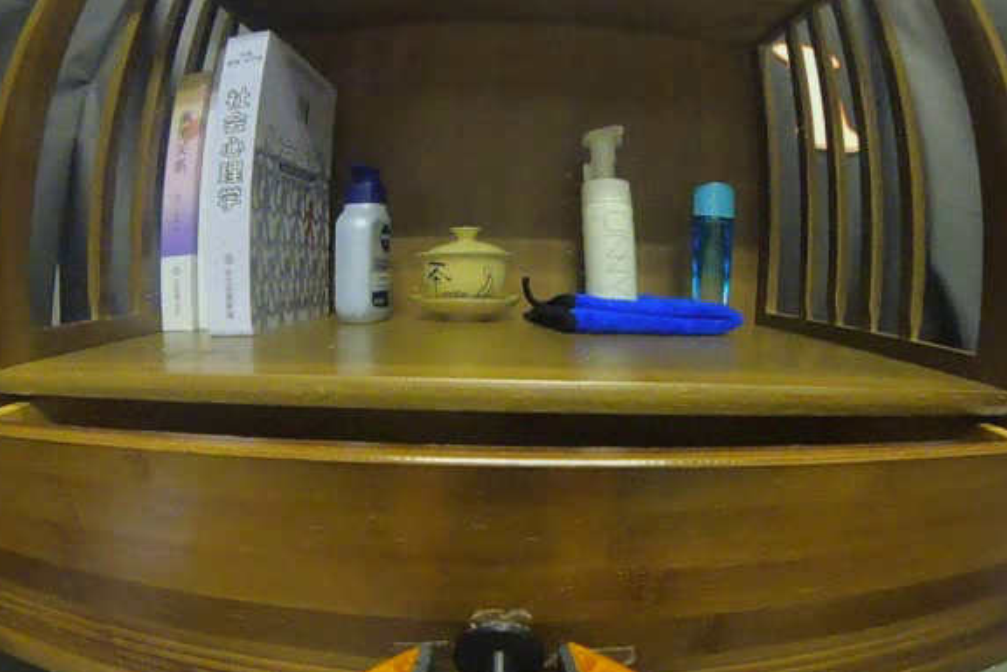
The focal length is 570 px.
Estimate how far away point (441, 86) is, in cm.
48.1
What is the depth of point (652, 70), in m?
0.47
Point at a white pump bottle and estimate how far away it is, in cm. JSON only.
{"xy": [605, 219], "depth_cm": 44.0}
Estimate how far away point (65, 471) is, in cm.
15.7
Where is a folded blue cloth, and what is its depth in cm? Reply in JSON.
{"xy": [637, 314], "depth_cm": 37.8}
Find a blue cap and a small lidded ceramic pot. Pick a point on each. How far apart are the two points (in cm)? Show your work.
Blue cap: pixel (366, 188), depth ~ 39.3 cm
Small lidded ceramic pot: pixel (464, 272), depth ~ 41.4 cm
Gap across the image ~ 10.4 cm
Depth gap = 41.4 - 39.3 = 2.1 cm
Total distance = sqrt(gap across the image**2 + depth gap**2) = sqrt(10.4**2 + 2.1**2) = 10.6 cm
